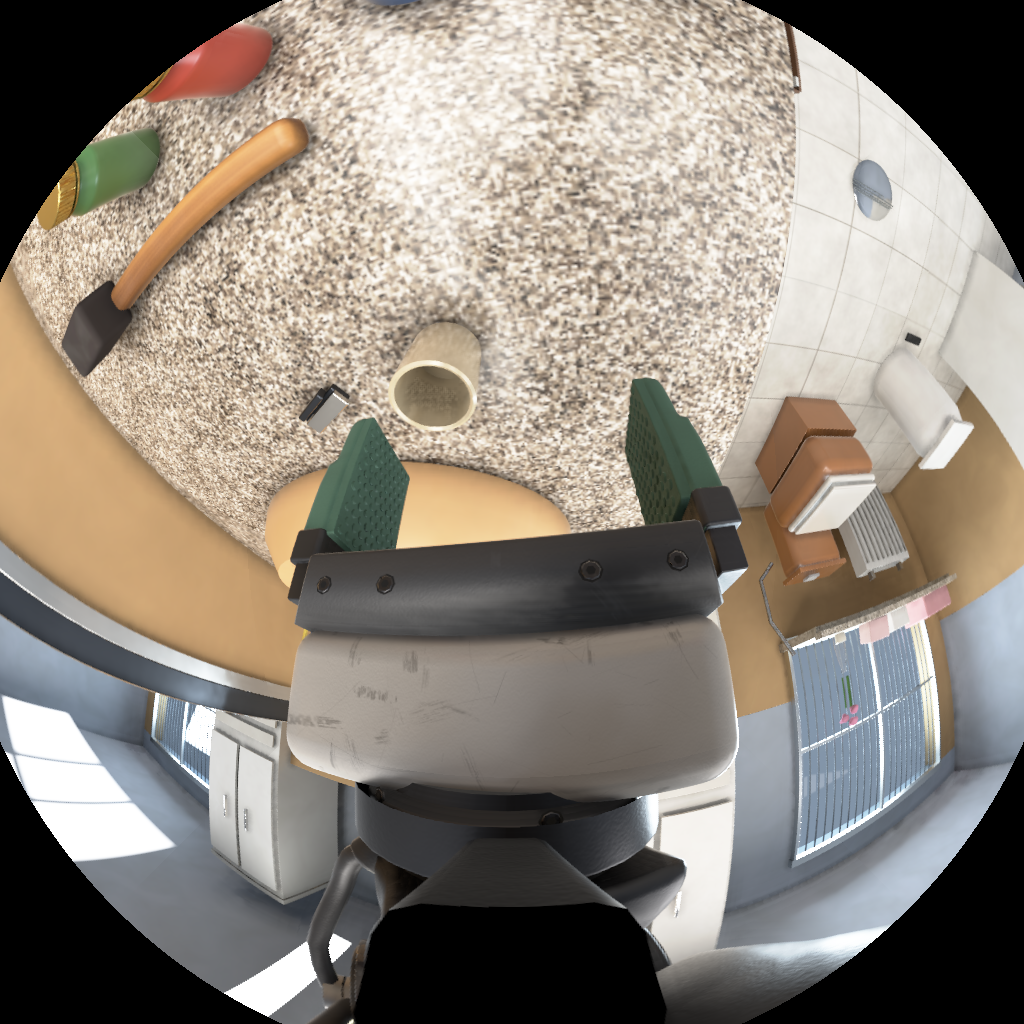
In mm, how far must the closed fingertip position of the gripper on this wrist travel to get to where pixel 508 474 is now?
249

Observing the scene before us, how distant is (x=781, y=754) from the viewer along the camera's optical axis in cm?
106.4

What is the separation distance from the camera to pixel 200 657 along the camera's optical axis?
40.2cm

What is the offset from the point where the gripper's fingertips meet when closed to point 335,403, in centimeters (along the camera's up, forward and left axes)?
(6.9, 14.5, 16.1)

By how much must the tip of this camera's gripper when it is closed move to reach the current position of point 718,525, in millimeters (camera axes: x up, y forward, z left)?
(-34, -58, -51)

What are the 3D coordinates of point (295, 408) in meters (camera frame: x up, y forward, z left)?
(0.106, 0.287, 0.222)

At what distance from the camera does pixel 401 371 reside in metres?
0.191

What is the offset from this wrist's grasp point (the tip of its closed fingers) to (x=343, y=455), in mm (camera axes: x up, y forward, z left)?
(-11, -20, 57)

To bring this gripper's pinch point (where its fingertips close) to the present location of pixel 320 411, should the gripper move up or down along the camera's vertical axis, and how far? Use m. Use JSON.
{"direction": "up", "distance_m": 0.065}

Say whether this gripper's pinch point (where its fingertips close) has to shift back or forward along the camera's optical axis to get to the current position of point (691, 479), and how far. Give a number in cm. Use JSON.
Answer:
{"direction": "back", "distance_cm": 5.0}

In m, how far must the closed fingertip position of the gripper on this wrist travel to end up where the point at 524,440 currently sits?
0.209

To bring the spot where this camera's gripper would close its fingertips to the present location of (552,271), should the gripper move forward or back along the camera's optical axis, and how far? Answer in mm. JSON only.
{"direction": "forward", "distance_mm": 63}

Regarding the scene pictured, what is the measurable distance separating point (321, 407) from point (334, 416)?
0.053 feet

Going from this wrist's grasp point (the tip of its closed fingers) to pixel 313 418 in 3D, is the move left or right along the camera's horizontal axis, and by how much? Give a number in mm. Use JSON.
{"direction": "left", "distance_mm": 193}

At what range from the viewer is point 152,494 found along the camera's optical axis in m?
0.345

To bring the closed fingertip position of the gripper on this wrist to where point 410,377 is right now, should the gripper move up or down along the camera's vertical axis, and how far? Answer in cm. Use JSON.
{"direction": "up", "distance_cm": 7.1}

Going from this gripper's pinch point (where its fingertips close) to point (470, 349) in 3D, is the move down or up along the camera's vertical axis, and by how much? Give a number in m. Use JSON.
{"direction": "up", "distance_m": 0.082}

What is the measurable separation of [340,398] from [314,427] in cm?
5.5

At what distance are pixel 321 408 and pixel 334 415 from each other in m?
0.015

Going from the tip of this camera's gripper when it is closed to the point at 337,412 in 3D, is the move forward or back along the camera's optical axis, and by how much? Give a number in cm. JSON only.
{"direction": "forward", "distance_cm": 15.4}
